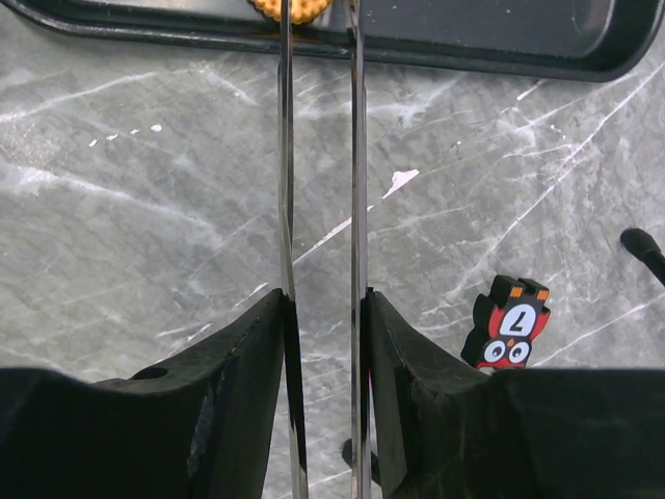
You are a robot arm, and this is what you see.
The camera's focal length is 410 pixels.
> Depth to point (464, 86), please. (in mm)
Roughly 240 mm
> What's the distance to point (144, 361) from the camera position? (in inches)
Roughly 9.2 in
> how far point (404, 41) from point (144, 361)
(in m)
Roughly 0.229 m
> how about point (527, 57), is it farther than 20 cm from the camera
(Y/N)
Y
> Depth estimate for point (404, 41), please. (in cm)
Roughly 21.8 cm
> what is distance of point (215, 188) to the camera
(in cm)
Roughly 21.5 cm
